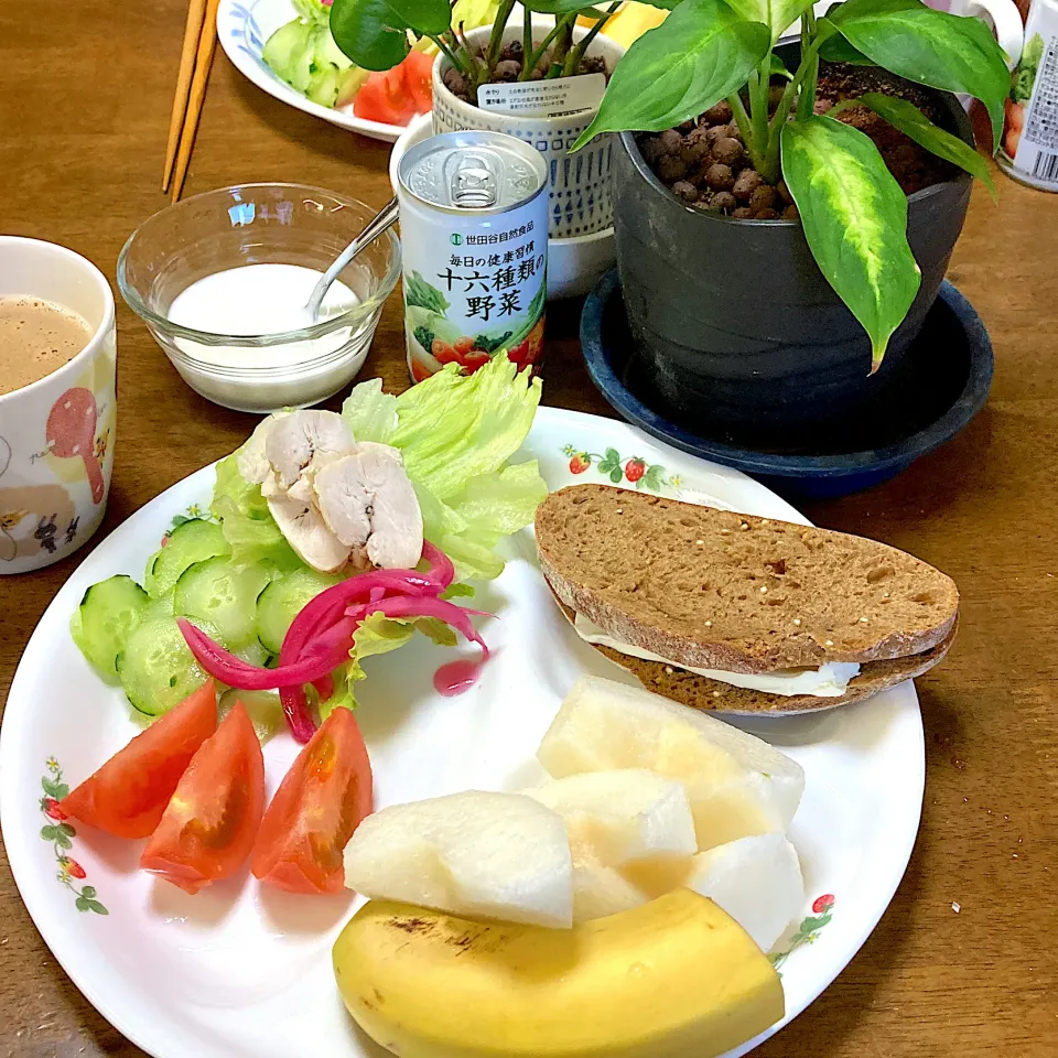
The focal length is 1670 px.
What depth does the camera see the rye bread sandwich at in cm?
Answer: 56.0
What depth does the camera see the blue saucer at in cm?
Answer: 59.7
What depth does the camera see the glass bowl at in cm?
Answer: 70.8
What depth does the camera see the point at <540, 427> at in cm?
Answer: 63.1
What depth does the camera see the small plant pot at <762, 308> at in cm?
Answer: 57.3
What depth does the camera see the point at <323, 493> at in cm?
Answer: 56.0
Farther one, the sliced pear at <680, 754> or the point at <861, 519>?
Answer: point at <861, 519>
